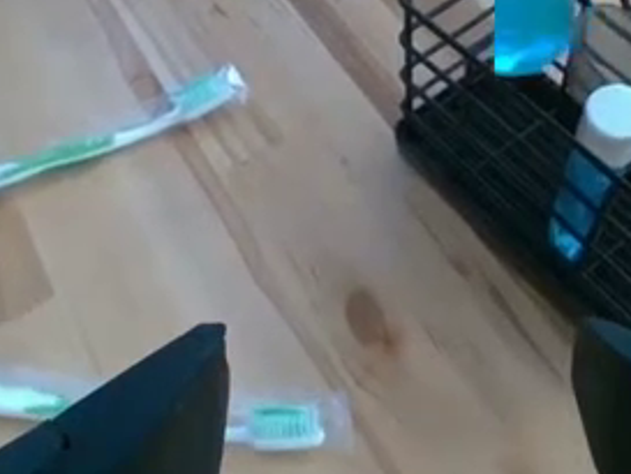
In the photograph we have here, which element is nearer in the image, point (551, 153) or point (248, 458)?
point (248, 458)

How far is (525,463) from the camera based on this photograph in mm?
296

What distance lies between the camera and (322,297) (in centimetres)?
34.0

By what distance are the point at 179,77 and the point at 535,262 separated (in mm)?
214

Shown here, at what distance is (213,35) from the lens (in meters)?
0.423

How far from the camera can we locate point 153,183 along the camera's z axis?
0.379 m

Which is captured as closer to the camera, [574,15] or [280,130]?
[574,15]

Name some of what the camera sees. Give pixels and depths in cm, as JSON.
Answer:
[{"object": "white cap", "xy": [597, 151], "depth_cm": 25.8}]

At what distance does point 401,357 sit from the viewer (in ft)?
1.059

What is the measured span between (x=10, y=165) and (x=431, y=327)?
0.750ft

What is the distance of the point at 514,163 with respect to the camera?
1.155 feet

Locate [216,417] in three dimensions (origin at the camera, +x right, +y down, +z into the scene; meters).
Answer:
(-0.013, 0.023, 0.097)

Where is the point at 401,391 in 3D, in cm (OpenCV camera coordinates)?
(3.6, 6.5, 31.6)

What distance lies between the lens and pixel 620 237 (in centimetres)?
32.0

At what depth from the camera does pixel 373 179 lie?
0.367 metres

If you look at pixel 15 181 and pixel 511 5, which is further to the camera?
pixel 15 181

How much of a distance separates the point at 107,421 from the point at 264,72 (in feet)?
1.146

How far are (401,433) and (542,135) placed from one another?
0.159 m
